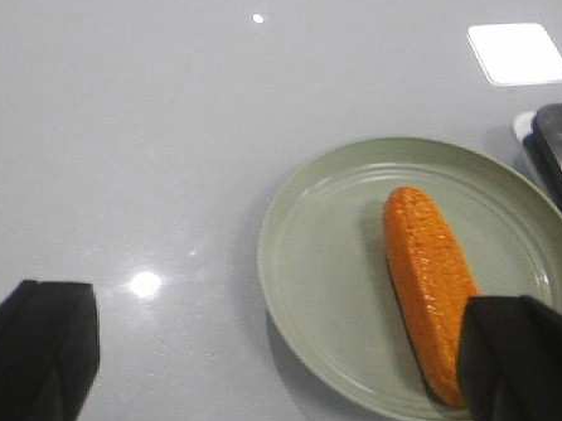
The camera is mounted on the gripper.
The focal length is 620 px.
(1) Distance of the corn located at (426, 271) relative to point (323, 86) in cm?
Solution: Straight line: 20.6 centimetres.
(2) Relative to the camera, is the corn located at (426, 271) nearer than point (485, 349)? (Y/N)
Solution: N
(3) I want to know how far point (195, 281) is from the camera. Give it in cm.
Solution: Point (195, 281) sits about 38.3 centimetres away.
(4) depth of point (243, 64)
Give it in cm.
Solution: The camera is 50.3 centimetres from point (243, 64).
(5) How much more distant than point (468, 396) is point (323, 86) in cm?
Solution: It's 38.8 centimetres deeper.
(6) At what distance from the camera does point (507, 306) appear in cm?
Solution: Approximately 10.2 centimetres.
